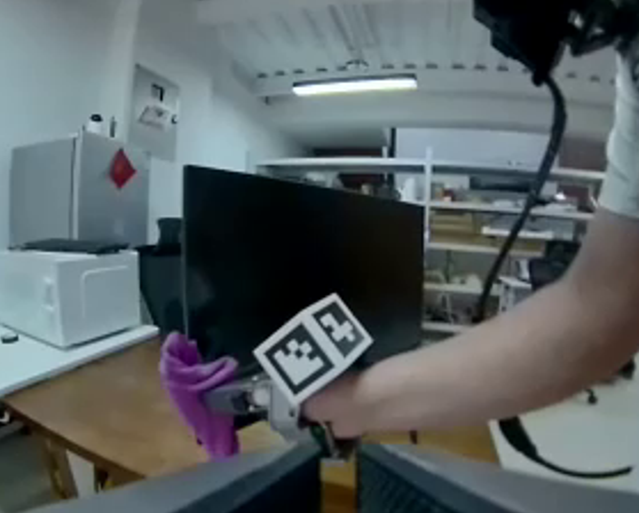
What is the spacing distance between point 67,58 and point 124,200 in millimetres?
1004

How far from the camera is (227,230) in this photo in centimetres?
42.1

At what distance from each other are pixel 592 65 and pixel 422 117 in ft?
5.802

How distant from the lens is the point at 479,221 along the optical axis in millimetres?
3058

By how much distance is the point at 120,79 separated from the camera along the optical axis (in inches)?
71.85

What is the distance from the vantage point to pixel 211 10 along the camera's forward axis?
2241 mm

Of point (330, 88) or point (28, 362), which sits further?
point (330, 88)

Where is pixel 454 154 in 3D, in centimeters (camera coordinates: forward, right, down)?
(459.3, 188.1, -144.0)

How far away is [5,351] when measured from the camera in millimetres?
717

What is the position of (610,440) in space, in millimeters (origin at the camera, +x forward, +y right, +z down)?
(1218, 1380, 854)

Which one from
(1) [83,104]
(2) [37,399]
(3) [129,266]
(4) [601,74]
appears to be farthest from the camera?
(4) [601,74]

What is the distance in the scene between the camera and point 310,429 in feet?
1.105

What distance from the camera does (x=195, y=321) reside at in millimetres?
395

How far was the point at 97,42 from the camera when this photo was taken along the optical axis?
68.92 inches

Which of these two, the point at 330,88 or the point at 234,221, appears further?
the point at 330,88

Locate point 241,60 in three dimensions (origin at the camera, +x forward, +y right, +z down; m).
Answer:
(3.304, -0.800, -2.036)

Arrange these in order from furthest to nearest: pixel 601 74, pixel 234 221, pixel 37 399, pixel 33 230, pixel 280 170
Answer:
pixel 280 170
pixel 601 74
pixel 33 230
pixel 37 399
pixel 234 221

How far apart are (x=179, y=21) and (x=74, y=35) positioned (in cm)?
81.6

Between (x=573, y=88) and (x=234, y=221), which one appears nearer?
(x=234, y=221)

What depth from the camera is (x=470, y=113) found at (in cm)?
341.6

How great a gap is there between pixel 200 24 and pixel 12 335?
8.271ft

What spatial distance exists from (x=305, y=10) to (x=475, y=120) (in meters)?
2.082

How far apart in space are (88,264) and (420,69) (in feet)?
11.406
